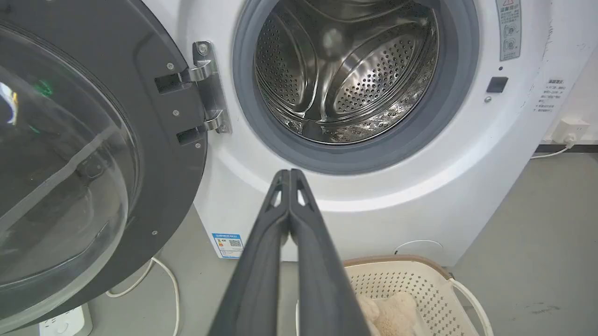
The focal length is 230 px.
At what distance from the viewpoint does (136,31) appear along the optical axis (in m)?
0.23

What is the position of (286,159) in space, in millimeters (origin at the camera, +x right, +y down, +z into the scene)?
(-14, -4, 419)

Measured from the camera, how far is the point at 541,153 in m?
0.91

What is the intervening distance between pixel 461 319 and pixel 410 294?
0.400 ft

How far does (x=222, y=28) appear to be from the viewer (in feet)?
0.98

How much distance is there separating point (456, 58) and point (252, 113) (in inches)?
11.88

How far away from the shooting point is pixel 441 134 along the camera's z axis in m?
0.36

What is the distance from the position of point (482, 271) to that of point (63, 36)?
896mm

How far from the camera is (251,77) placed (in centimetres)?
33.4

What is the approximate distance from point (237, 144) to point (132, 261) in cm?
24.6

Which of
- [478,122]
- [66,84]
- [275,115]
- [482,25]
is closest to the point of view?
[66,84]

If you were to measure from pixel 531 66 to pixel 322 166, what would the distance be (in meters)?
0.33

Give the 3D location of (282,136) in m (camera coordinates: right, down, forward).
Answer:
(-0.022, -0.046, 0.418)

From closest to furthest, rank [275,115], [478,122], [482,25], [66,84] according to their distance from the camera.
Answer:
[66,84] < [482,25] < [478,122] < [275,115]

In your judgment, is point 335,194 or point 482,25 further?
point 335,194

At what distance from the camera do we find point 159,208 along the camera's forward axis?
33.7 cm

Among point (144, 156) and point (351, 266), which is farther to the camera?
point (351, 266)

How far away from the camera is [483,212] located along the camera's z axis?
16.89 inches

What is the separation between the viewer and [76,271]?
9.87 inches

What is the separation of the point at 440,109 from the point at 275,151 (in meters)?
0.27

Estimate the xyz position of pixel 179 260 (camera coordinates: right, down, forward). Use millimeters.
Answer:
(-328, 283, 649)

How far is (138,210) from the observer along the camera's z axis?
0.32 m

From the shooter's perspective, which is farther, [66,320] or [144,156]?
[66,320]
